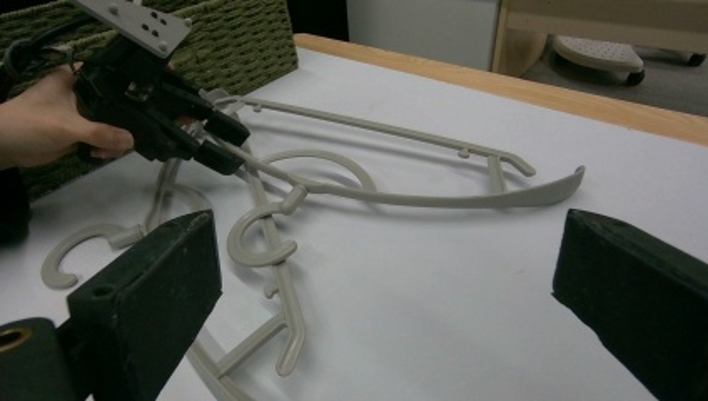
The distance separating the surface at (510, 116) and the surface at (546, 189) is roughly 136 mm.
The surface at (453, 55) and the surface at (693, 176) are 1358 mm apart.
Relative to the camera, the surface at (693, 176) sits at a depth of 293 mm.
